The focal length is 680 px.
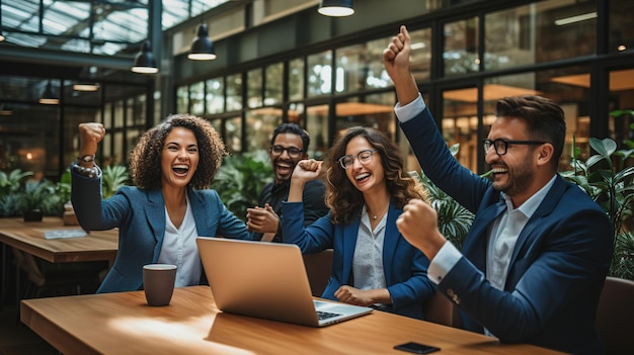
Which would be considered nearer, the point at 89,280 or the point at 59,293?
the point at 89,280

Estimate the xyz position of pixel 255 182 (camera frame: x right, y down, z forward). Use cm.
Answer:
(-69, 6, 774)

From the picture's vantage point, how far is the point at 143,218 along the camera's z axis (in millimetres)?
2820

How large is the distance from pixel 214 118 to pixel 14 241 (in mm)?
9005

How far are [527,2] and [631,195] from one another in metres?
4.42

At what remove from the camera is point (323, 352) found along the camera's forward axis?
1594 mm

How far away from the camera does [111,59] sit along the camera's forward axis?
1243 centimetres

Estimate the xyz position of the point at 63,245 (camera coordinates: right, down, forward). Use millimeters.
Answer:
(-1532, 410, 4121)

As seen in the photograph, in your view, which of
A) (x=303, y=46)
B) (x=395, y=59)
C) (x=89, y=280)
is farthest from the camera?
(x=303, y=46)

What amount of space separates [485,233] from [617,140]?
470cm

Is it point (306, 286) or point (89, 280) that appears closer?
point (306, 286)

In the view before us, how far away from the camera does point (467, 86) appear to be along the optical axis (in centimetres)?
780

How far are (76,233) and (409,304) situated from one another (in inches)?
120

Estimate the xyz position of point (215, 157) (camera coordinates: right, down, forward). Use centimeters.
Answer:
(-47, -9, 317)

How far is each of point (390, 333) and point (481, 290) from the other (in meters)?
0.28

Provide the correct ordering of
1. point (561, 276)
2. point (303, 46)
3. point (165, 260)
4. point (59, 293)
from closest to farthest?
1. point (561, 276)
2. point (165, 260)
3. point (59, 293)
4. point (303, 46)

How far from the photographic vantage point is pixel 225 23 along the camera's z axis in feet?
41.1

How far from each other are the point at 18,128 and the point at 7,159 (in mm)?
601

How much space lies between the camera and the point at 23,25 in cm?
1170

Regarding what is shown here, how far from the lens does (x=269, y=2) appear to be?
1129 centimetres

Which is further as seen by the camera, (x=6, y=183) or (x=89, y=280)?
(x=6, y=183)

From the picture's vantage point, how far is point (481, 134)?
764 cm

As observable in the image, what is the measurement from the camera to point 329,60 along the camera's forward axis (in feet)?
33.4
